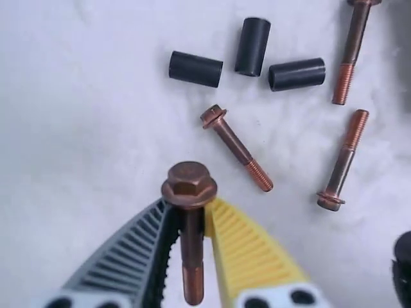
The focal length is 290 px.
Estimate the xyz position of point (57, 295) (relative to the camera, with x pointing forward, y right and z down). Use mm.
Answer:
(74, -38, 36)

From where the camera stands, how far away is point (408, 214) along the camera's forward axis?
0.725 ft

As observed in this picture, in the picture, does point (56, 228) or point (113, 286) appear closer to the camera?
point (113, 286)

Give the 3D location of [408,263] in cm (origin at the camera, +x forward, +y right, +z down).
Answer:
(11.1, 7.8, 4.2)

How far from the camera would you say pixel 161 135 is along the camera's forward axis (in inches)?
8.40

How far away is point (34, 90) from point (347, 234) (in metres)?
0.257

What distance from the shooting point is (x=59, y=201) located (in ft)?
0.728

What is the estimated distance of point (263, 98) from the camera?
0.209 metres

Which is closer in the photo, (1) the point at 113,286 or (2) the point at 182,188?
(1) the point at 113,286

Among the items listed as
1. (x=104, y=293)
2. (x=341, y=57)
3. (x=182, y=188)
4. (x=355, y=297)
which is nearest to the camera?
(x=104, y=293)

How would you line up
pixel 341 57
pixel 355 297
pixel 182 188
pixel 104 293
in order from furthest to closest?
pixel 355 297
pixel 341 57
pixel 182 188
pixel 104 293

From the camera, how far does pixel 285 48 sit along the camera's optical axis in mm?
204

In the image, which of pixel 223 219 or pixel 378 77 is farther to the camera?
pixel 378 77

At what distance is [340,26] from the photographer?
202 mm

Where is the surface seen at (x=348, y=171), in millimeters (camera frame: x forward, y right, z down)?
(208, 102, 12)

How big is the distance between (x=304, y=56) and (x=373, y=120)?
0.068 metres

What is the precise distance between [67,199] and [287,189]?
0.167 m

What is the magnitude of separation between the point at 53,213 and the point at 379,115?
0.830 ft

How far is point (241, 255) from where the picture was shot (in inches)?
3.62

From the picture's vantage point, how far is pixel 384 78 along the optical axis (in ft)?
0.677

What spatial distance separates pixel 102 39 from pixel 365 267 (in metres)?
0.261

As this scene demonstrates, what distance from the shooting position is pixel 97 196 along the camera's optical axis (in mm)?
221

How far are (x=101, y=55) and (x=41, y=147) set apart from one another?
0.082 m
